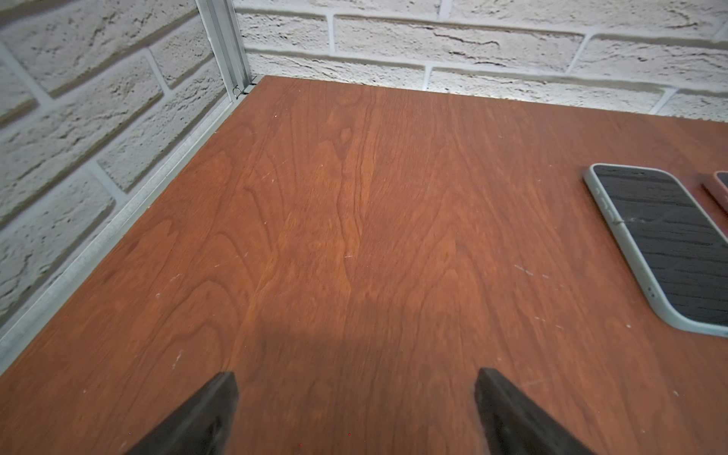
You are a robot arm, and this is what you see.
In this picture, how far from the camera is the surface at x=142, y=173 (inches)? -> roughly 10.4 inches
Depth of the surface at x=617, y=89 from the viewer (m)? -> roughly 0.348 metres
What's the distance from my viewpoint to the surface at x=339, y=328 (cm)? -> roughly 16.4 centimetres
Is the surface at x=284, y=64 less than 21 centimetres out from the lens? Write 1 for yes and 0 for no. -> 0
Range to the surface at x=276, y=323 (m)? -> roughly 0.165 metres
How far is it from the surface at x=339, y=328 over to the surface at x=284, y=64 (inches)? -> roughly 15.3 inches
